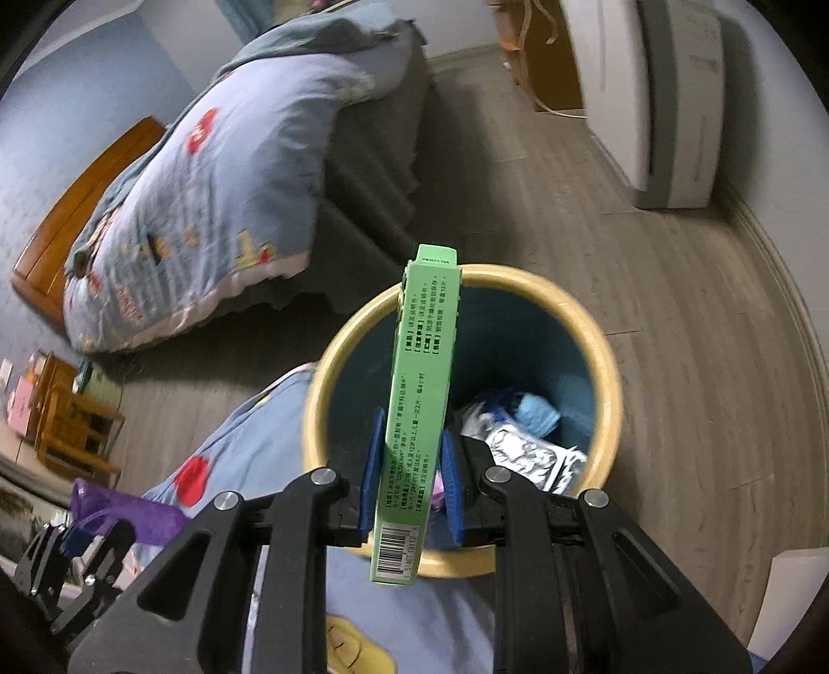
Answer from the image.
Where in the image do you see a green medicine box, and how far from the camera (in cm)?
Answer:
(423, 410), 10.1 cm
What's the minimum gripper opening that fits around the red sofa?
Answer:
not visible
